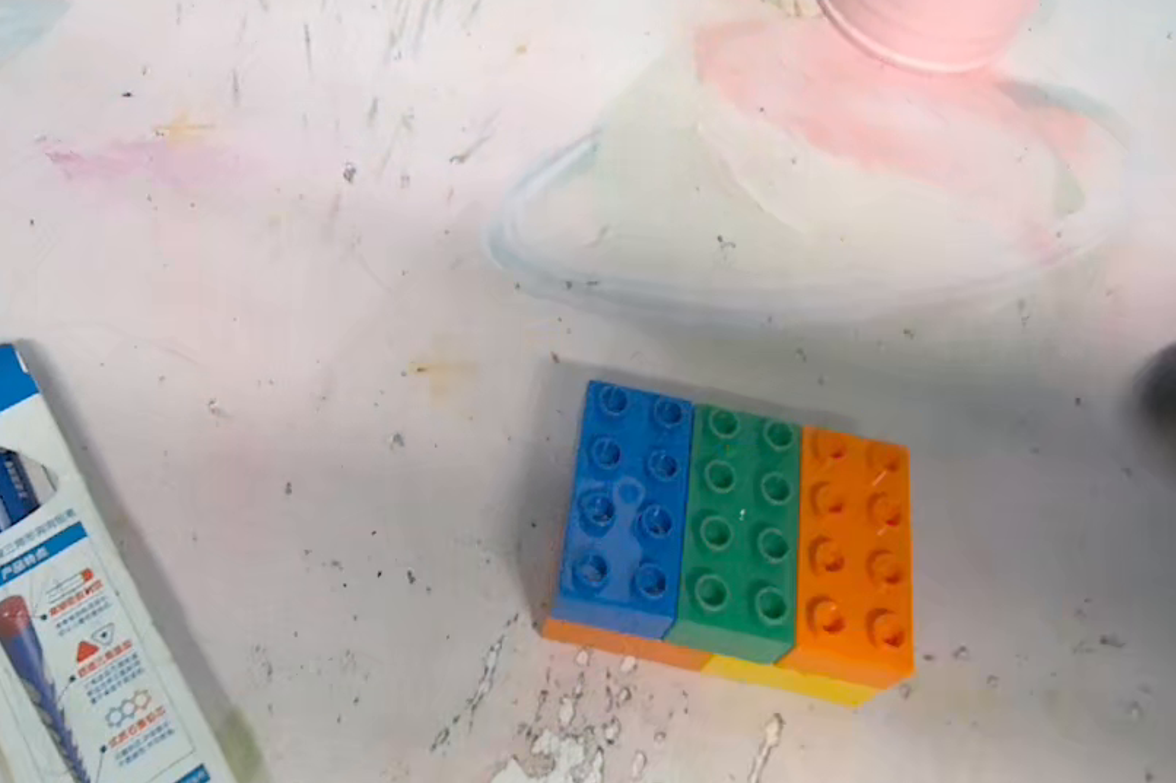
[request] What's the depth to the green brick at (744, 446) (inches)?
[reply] Roughly 11.3 inches.
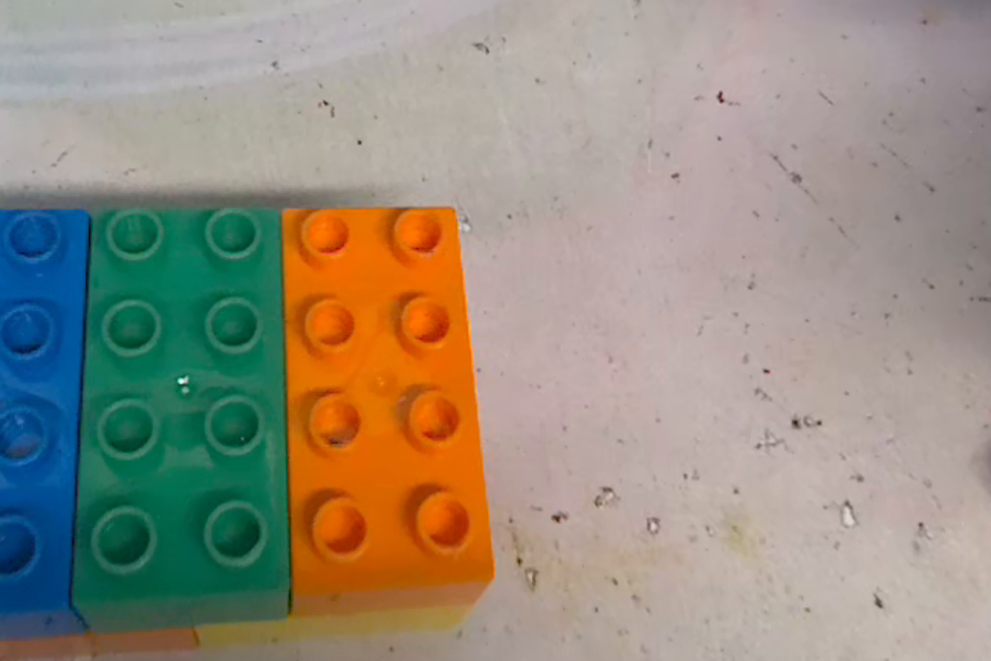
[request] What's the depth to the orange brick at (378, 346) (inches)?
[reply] Roughly 6.9 inches.
